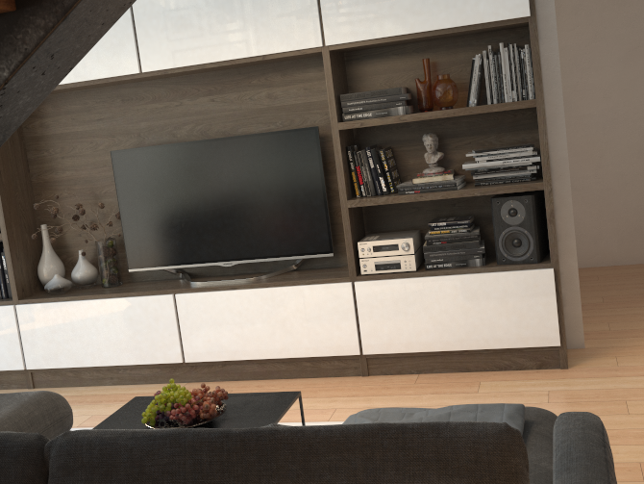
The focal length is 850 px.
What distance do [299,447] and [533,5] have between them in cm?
329

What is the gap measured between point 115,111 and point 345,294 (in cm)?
173

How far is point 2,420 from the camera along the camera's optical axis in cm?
316

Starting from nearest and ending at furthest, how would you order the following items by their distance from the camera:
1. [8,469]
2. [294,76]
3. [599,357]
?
[8,469] < [599,357] < [294,76]

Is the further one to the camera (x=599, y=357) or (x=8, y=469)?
(x=599, y=357)

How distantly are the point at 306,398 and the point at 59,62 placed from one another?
11.3 ft

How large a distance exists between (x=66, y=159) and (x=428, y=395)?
254 centimetres

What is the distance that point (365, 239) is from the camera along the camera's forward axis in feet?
14.5

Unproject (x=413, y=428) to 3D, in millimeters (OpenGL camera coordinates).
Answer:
(112, -227, -1045)

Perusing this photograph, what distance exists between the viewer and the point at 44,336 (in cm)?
488

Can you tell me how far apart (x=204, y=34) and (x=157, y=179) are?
89 cm

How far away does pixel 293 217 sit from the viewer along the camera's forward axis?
4574mm

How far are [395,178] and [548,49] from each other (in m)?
1.00

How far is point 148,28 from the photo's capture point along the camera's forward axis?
439 centimetres

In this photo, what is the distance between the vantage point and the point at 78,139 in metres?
4.98

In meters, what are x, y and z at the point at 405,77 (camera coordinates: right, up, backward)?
(0.43, 0.86, -4.42)

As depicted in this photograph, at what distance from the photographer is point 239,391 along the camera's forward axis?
4.46m

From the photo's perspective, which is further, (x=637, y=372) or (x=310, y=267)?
(x=310, y=267)

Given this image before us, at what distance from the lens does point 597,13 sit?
5982 millimetres

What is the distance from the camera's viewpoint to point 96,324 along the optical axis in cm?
478

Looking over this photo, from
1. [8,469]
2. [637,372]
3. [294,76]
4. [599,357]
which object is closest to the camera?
[8,469]

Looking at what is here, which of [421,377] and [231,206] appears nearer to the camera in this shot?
[421,377]

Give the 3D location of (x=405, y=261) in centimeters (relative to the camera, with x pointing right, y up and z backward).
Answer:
(42, -10, -429)
